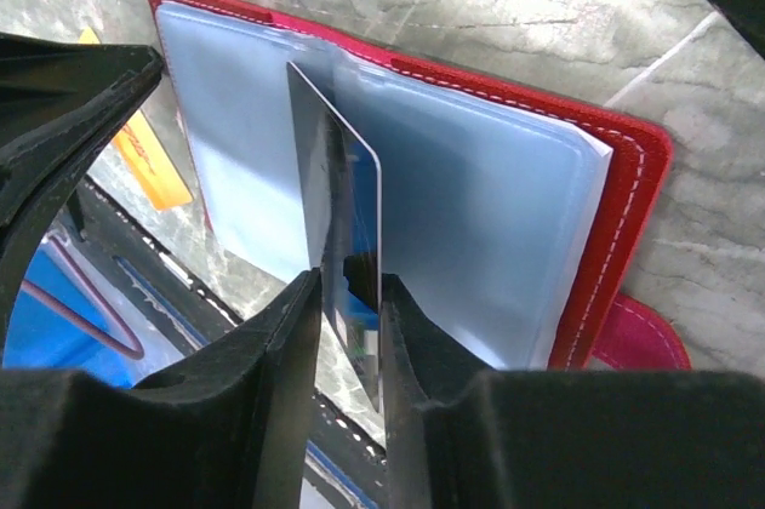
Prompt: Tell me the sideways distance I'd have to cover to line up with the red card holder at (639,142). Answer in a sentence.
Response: The sideways correction needed to align the end effector with the red card holder at (639,142) is 5 centimetres right.

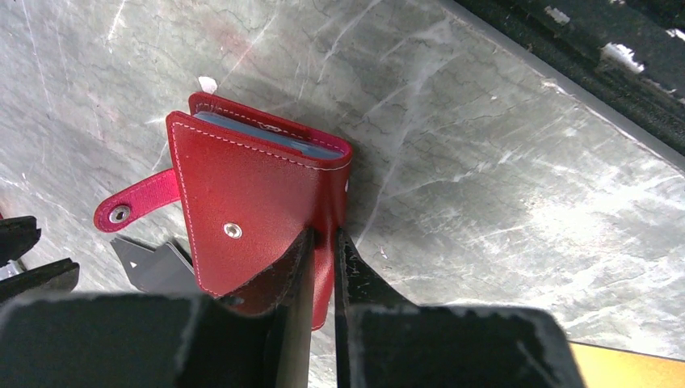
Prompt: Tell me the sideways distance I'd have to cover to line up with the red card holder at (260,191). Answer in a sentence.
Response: The sideways correction needed to align the end effector with the red card holder at (260,191) is 3 centimetres left.

